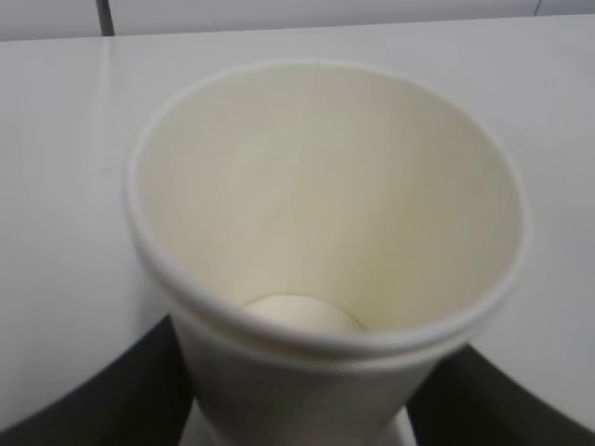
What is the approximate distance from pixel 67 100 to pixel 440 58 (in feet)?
0.816

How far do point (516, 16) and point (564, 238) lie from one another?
1.109ft

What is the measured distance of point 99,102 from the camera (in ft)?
0.809

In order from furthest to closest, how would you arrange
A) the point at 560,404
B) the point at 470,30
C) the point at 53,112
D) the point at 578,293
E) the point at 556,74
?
the point at 470,30
the point at 556,74
the point at 53,112
the point at 578,293
the point at 560,404

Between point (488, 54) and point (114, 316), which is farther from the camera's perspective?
point (488, 54)

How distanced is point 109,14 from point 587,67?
1.139ft

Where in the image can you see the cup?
(325,204)

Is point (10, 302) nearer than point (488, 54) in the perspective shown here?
Yes

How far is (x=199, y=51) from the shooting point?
310mm

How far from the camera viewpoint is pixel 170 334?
0.314 feet

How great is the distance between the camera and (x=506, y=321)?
0.507ft

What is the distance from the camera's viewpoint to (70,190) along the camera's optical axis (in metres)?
0.189

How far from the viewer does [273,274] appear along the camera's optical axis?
0.144 m

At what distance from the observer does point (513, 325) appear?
0.504 feet

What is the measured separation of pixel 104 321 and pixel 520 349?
0.429ft

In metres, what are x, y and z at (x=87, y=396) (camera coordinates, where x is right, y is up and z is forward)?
(-0.033, -0.030, 0.074)

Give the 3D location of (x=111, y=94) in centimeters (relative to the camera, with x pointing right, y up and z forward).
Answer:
(-10.3, 6.3, 25.5)

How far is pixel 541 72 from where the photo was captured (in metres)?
0.330
